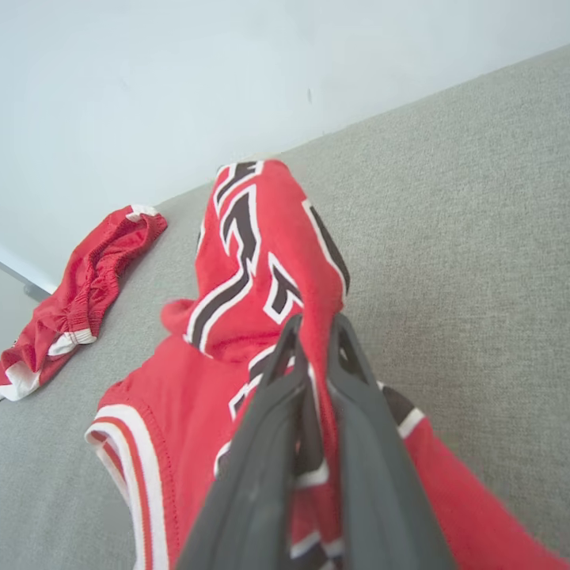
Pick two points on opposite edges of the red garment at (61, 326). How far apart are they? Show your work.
Physical size: about 25.0 cm
Opposite edges: (9, 400), (147, 207)
Apparent size = sqrt((147 - 9)^2 + (400 - 207)^2) = 237 px
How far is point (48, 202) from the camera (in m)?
0.810
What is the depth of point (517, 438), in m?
0.136
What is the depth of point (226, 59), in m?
0.487
